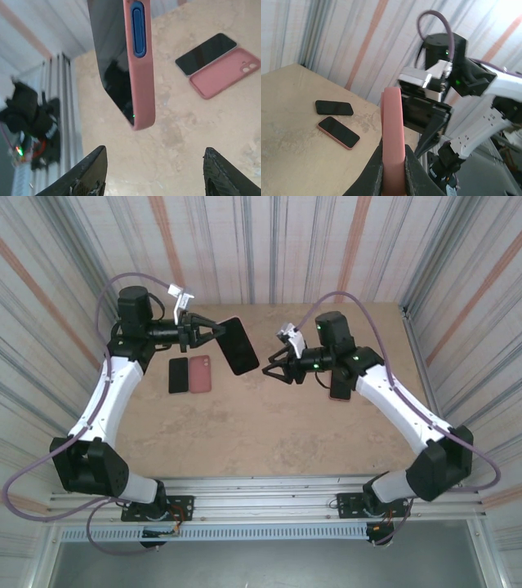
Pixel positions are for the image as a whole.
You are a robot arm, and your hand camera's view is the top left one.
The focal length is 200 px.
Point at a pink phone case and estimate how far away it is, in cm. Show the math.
Pixel: (141, 80)
Opposite edges: (127, 49), (152, 48)
Apparent span = √((152 - 127)² + (49 - 48)²) = 25 px
True span ≈ 1.0 cm
Depth = focal length × true span / apparent span = 200 × 1.0 / 25 = 8.0 cm
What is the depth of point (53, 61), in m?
0.706
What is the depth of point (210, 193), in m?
0.085
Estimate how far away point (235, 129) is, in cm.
37.0
